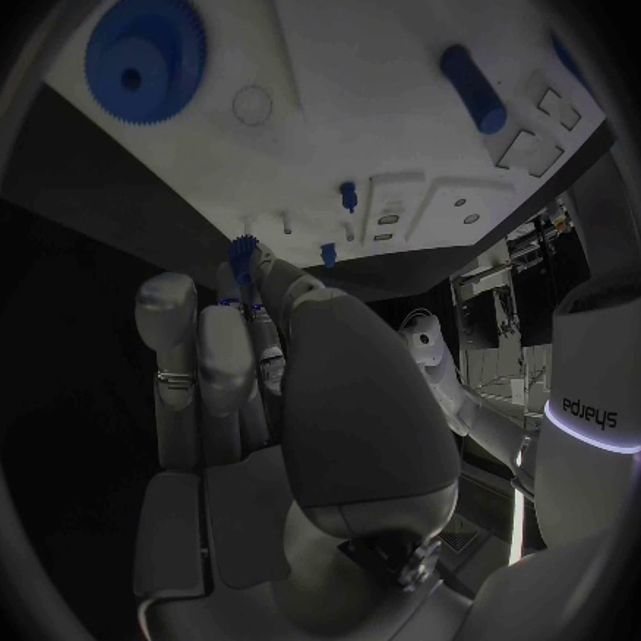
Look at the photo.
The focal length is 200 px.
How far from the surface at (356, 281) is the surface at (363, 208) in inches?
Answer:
roughly 11 in
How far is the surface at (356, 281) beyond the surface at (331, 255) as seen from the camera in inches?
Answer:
About 8 in.
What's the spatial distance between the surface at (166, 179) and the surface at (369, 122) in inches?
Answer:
I'd say 6 in.
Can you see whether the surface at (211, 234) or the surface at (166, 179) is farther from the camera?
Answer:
That's the surface at (211, 234).
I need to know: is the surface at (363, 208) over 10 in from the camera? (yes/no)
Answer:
No
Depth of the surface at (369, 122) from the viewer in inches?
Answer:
Depth: 4 in.
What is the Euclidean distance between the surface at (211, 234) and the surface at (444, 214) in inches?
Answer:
Just about 11 in.
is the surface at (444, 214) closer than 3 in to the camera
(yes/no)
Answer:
No
